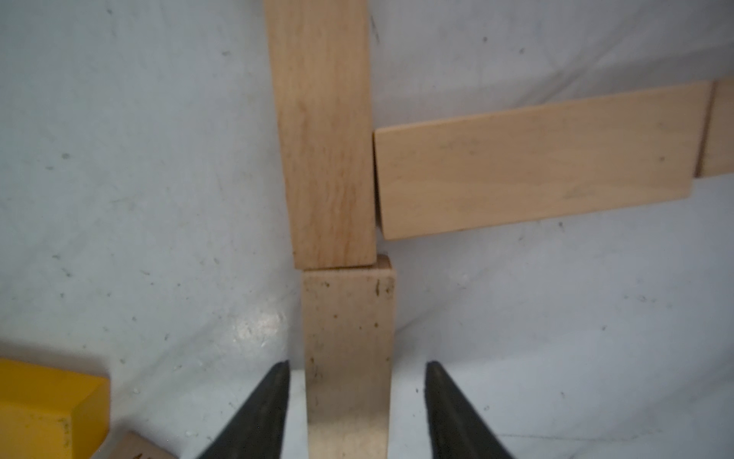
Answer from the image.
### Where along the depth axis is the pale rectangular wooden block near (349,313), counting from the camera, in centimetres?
8.0 cm

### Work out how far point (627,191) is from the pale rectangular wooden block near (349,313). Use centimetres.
8.8 cm

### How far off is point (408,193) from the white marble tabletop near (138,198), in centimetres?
8.5 cm

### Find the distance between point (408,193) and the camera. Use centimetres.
7.2 cm

